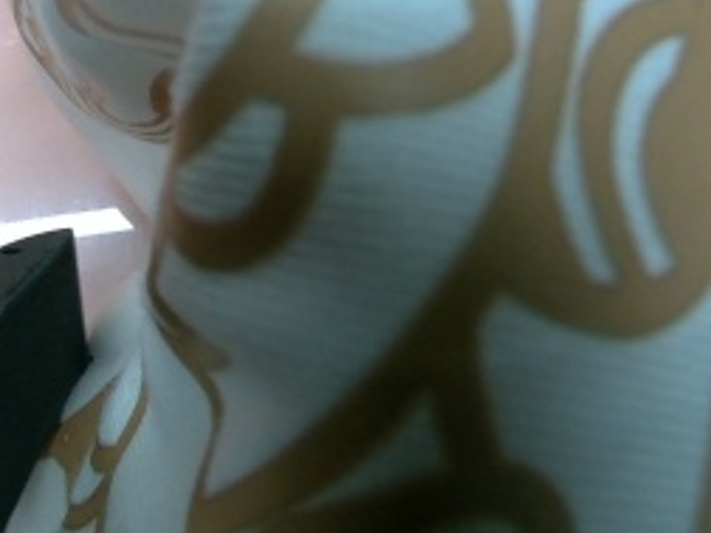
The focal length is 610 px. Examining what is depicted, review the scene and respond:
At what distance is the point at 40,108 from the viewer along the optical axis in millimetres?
118

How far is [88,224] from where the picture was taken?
0.11 m

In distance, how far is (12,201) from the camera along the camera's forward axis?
0.11 meters

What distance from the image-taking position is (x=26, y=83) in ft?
0.39

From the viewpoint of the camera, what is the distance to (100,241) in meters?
0.11

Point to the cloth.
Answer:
[458, 274]

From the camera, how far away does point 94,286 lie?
0.366 ft

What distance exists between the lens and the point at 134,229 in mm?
115
